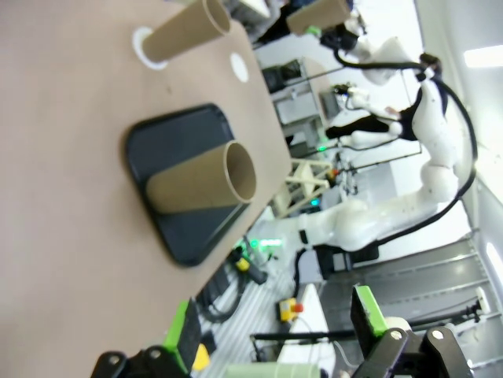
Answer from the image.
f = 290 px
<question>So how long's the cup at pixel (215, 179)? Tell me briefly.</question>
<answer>close to 6.6 in</answer>
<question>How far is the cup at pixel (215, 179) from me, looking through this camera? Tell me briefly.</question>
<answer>It's roughly 14.0 in from the lens.</answer>
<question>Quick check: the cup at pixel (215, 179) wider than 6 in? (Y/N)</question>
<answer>N</answer>
